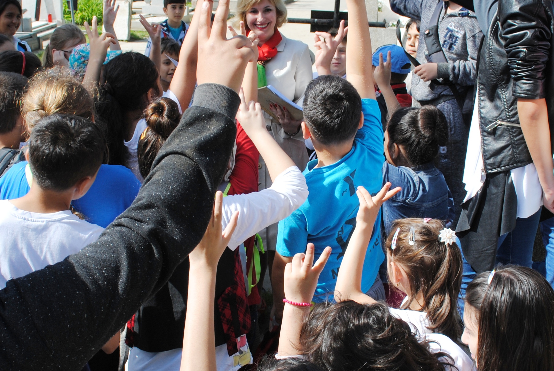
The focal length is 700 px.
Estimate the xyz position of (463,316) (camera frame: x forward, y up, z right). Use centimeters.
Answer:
(250, -47, 67)

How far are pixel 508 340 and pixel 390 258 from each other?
63cm

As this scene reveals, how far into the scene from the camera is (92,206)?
2.48 m

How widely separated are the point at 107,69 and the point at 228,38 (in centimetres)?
196

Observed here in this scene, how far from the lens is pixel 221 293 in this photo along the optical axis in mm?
2306

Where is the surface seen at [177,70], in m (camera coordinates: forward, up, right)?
(2.89, 0.47, -0.41)

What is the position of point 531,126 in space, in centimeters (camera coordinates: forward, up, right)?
(252, 21, 92)

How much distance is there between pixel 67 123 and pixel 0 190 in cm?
57

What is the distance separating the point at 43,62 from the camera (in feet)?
19.7

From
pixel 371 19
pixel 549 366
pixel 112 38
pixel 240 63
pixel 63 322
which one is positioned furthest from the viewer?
pixel 371 19

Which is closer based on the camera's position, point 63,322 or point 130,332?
point 63,322

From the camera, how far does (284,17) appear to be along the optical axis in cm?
430

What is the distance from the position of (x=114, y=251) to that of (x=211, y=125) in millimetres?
305

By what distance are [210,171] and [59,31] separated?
444 cm

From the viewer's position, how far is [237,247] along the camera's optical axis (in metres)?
2.43

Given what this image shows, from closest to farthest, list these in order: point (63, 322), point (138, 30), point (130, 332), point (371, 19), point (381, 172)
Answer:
point (63, 322)
point (130, 332)
point (381, 172)
point (371, 19)
point (138, 30)

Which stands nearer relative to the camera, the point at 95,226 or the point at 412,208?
the point at 95,226

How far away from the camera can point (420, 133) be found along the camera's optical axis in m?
3.19

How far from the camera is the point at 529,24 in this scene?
95.9 inches

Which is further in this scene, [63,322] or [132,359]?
[132,359]

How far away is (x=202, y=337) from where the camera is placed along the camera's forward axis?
1707 mm

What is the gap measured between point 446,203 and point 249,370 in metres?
1.26

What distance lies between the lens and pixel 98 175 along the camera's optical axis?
2505mm
